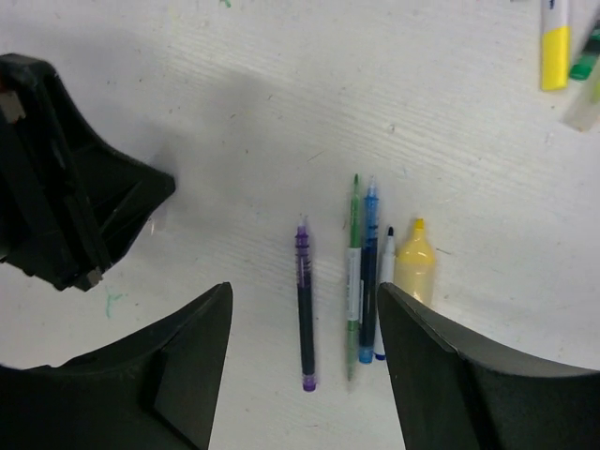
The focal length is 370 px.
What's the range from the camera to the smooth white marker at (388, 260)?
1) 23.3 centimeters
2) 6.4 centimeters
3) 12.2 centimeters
1
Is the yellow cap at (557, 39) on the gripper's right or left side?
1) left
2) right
2
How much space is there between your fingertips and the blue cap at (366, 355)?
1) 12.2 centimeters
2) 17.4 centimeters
1
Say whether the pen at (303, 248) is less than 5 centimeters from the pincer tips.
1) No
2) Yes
1
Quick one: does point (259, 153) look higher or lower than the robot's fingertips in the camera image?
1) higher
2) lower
1
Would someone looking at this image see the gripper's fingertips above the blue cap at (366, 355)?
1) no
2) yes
2
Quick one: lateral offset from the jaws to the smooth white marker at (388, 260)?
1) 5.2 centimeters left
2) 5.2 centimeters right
2
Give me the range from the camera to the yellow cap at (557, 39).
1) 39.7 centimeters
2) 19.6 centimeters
2
